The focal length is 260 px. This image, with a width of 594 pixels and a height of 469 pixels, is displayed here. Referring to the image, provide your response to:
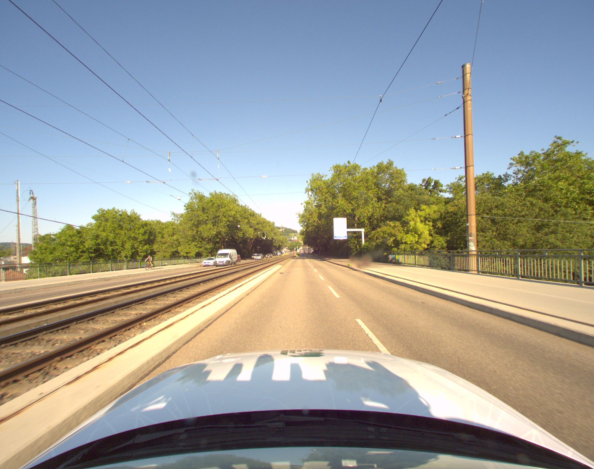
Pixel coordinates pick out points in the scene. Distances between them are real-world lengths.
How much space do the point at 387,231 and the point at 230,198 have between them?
5238 cm

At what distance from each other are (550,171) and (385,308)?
28.7 m

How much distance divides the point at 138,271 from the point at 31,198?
76.8 ft

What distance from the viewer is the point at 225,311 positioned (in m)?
6.85

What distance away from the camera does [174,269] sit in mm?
33459

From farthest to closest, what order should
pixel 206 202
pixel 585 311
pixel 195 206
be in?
1. pixel 195 206
2. pixel 206 202
3. pixel 585 311

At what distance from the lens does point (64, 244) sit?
94.3 feet

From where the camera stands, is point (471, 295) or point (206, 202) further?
point (206, 202)

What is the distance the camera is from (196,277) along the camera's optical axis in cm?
1638

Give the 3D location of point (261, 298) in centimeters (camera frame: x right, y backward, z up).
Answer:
(-119, -889, -216)

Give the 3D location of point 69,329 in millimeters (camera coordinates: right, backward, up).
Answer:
(-4723, -5408, -1950)

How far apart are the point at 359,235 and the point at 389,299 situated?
113 ft

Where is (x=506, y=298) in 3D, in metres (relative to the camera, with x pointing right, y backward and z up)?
(5.57, -6.88, -1.69)

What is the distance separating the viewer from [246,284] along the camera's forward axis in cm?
1150

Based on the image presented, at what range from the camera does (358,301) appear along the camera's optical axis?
815 cm

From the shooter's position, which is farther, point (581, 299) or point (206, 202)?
point (206, 202)

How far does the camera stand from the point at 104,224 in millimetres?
69215

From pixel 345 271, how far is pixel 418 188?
62.0 ft

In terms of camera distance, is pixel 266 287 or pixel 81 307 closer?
pixel 81 307

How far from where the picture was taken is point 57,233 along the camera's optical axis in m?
32.2

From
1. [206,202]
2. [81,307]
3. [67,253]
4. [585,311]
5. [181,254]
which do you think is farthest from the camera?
[206,202]

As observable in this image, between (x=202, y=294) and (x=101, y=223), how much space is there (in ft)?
253

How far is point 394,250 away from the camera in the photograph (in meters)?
25.9
